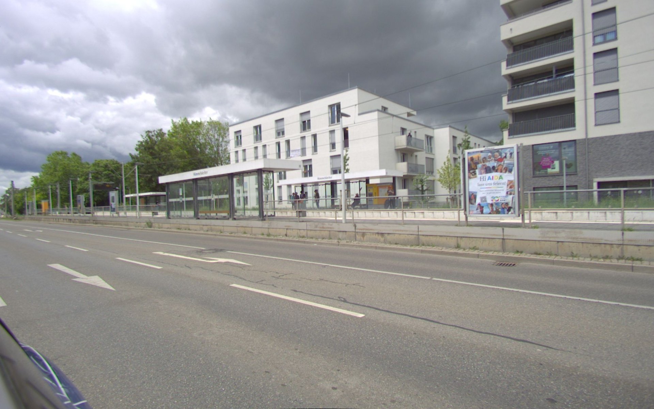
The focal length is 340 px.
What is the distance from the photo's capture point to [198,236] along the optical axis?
1695 centimetres

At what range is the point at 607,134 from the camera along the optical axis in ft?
80.0

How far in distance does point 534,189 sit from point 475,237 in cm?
188

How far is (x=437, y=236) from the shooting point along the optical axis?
10.1 m

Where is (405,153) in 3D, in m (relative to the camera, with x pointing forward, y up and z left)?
(41.96, 5.99, -10.36)

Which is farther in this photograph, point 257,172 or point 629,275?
point 257,172

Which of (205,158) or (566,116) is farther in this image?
(205,158)

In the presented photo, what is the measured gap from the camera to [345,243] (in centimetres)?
1171

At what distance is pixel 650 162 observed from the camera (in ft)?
75.3

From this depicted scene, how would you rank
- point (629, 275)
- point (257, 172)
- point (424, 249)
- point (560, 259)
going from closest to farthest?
1. point (629, 275)
2. point (560, 259)
3. point (424, 249)
4. point (257, 172)

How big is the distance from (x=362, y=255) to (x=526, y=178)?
4.70 m

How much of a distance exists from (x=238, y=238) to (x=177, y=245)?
2.73 metres

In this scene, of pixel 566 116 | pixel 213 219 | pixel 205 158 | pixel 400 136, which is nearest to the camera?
pixel 213 219

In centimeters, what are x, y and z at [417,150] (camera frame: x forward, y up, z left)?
(4165, 626, -1168)

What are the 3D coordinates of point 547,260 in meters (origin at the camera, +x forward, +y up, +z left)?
(7.89, -1.30, -5.25)

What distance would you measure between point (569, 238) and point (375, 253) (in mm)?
4714

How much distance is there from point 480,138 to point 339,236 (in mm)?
52997

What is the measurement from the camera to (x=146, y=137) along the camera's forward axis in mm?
54392

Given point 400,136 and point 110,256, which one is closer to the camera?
point 110,256

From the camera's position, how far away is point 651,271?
21.8 feet

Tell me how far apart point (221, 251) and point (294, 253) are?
7.91ft

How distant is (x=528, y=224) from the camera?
28.6 feet

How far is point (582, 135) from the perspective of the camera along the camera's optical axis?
2531 cm
